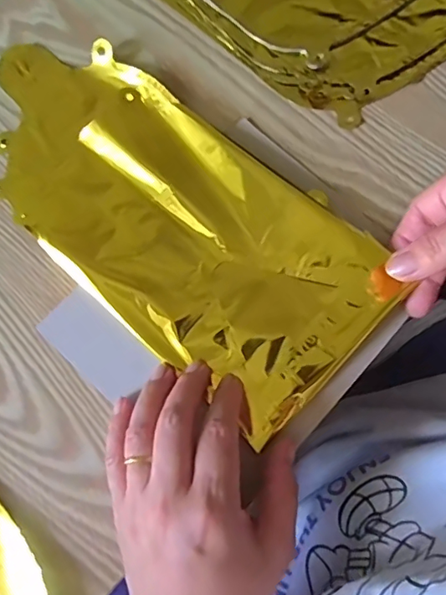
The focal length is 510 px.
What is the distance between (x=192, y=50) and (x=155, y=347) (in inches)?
8.24

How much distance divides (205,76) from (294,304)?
0.564ft

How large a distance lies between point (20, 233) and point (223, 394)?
167 millimetres

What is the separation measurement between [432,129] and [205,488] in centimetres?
27.0

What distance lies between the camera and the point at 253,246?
0.320 metres

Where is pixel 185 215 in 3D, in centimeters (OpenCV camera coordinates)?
(-2.4, -5.2, 32.5)

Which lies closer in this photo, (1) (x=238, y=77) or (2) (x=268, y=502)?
(2) (x=268, y=502)

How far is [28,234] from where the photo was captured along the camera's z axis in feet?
1.077

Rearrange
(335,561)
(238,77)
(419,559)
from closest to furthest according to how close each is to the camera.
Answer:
(419,559)
(335,561)
(238,77)

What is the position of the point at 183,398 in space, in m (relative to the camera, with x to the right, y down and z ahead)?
(-0.021, 0.054, 0.275)

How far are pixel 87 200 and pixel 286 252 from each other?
13.3 centimetres

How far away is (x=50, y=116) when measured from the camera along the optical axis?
0.348 metres

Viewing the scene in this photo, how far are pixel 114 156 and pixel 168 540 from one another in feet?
0.759

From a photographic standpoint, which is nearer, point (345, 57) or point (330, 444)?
point (345, 57)

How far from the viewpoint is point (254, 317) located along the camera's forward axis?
12.26 inches

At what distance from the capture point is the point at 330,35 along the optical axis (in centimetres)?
35.8

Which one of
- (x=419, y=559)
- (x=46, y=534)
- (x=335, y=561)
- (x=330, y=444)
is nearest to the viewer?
(x=419, y=559)

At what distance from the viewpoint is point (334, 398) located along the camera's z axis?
1.012ft

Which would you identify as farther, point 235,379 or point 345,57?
point 345,57

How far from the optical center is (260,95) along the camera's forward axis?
35.2 centimetres

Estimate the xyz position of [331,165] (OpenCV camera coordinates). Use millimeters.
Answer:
(72, -87, 342)

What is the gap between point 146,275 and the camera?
31.6cm

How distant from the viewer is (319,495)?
347 millimetres
